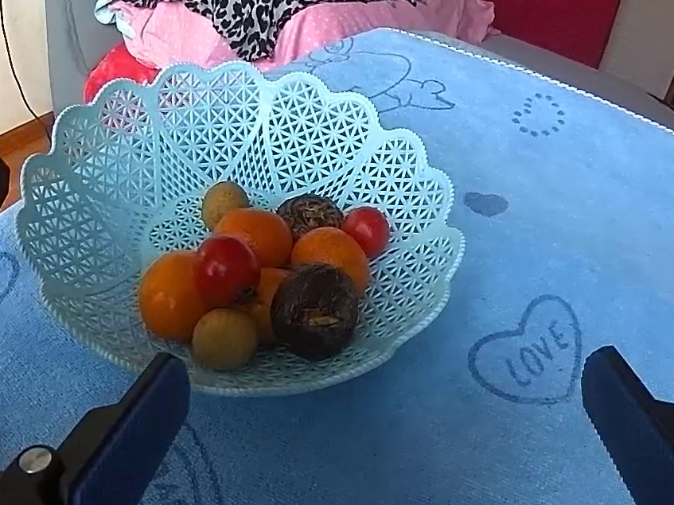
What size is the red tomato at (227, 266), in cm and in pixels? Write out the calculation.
Real size ~ 2.8 cm
Endpoints: (227, 235), (227, 306)
Size in pixels = 306 - 235 = 71 px
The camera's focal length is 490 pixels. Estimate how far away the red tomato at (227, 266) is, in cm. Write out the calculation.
Distance = focal length * real size / size in pixels = 490 * 2.8 / 71 = 19.3 cm
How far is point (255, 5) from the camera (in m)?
1.03
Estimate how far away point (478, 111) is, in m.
0.45
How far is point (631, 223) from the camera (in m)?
0.36
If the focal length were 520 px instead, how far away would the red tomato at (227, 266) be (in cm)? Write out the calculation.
Distance = focal length * real size / size in pixels = 520 * 2.8 / 71 = 20.5 cm
